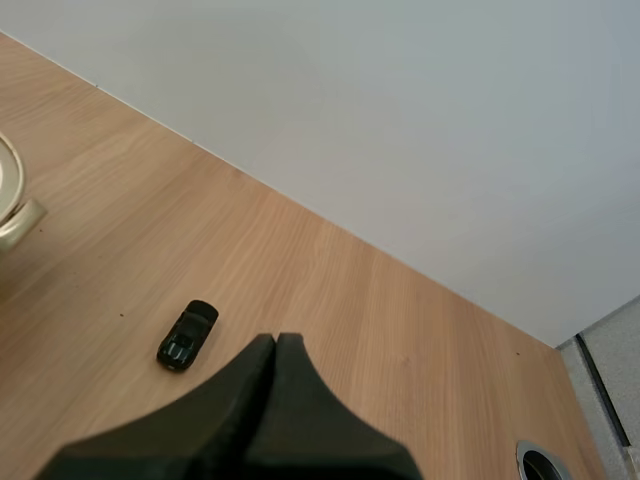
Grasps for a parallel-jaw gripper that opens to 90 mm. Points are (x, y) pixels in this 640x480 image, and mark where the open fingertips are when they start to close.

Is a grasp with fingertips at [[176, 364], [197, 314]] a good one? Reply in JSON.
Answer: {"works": false, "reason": "too_narrow"}

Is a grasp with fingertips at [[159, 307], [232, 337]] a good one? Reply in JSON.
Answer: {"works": true}

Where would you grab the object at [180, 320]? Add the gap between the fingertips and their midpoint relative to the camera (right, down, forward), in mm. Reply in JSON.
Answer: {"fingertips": [[159, 324], [214, 351]], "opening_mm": 49, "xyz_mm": [-110, 76, 314]}

